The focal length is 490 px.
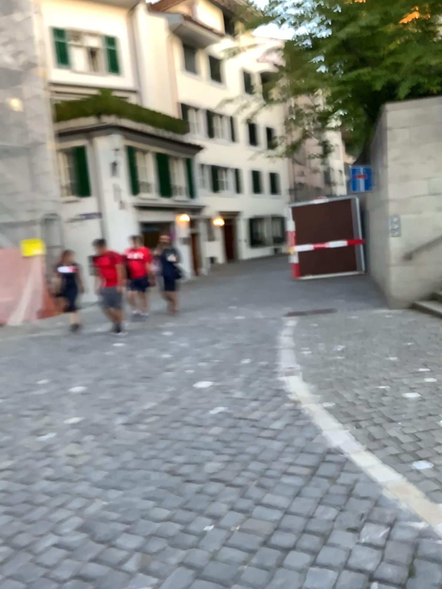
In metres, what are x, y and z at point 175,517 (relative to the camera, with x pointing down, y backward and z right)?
(1.17, -2.51, -0.23)

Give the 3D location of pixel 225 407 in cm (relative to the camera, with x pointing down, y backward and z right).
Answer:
(102, -420, 5)

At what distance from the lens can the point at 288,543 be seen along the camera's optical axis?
2.23 m

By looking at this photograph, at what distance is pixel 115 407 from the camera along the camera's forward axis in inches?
174

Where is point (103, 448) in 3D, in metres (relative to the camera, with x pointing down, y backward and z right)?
(1.14, -3.49, -0.82)

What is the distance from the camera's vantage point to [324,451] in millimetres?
3184

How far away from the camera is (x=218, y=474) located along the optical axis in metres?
2.95

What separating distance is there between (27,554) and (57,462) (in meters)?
1.02

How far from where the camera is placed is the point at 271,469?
9.75ft

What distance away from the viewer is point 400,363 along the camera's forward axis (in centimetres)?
480

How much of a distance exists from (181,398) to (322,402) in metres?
1.30

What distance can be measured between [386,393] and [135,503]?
2314 mm

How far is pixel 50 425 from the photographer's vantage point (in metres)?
4.04

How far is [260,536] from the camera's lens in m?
2.30

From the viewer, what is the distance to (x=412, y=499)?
2533mm
